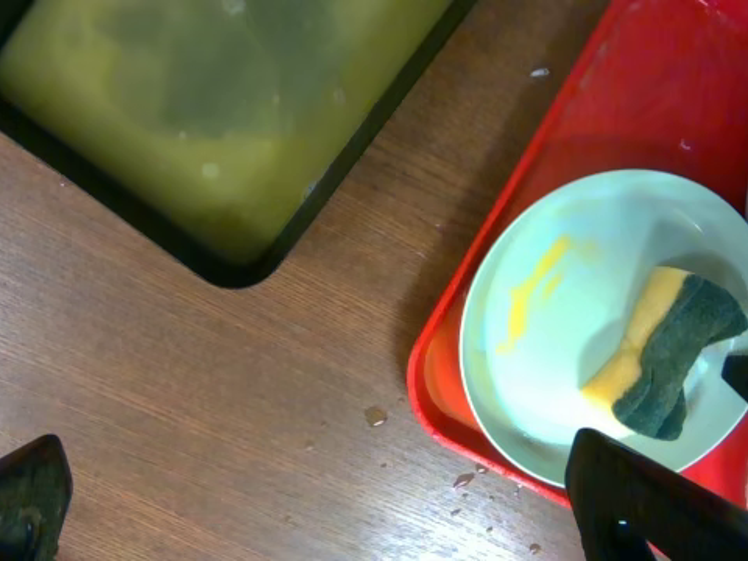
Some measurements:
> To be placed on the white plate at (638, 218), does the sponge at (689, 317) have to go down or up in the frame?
Up
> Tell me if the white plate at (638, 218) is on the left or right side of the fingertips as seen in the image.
Right
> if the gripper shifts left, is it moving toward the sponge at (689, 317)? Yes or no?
No
